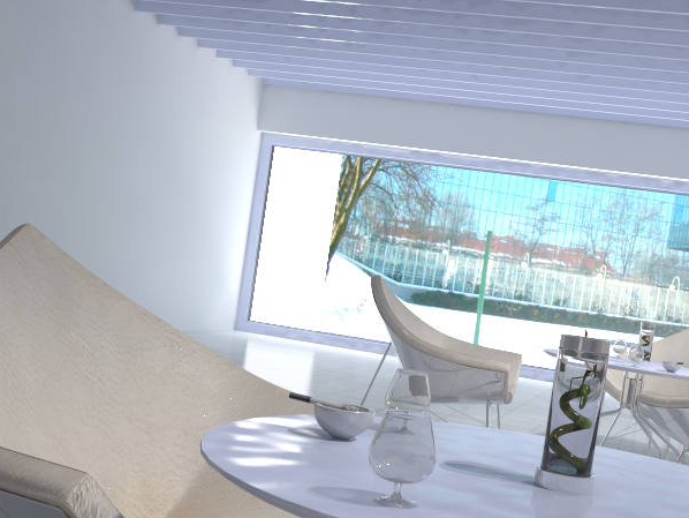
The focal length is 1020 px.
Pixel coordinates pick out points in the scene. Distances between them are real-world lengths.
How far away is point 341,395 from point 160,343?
4213mm

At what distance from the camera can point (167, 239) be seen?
8.88m

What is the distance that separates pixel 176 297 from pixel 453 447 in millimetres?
7918

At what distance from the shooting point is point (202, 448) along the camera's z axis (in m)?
1.17

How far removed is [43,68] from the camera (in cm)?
702

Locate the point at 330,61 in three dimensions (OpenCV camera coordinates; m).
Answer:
(-0.12, -1.69, 8.94)

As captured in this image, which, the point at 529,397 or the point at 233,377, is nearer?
the point at 233,377

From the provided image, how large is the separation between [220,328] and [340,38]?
137 inches

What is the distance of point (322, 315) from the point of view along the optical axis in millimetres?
11862

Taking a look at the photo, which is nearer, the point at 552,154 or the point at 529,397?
the point at 529,397

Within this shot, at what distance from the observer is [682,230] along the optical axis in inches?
419

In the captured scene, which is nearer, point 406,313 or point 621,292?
point 406,313

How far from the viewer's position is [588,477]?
1.20m

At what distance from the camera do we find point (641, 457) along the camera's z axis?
156 centimetres

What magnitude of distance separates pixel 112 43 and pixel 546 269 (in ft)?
17.7

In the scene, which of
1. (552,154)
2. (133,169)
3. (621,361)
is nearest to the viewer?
(621,361)

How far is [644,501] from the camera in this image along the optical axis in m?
1.19

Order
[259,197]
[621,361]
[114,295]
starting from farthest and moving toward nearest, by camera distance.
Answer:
[259,197] > [621,361] > [114,295]

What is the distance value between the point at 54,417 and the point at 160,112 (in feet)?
22.6

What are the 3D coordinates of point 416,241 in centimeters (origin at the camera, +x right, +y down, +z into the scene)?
(82, -19, 1156)

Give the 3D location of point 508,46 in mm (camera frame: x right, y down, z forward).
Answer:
(1187, -1528, 7392)

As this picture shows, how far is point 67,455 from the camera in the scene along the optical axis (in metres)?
1.83

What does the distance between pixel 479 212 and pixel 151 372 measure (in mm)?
9524
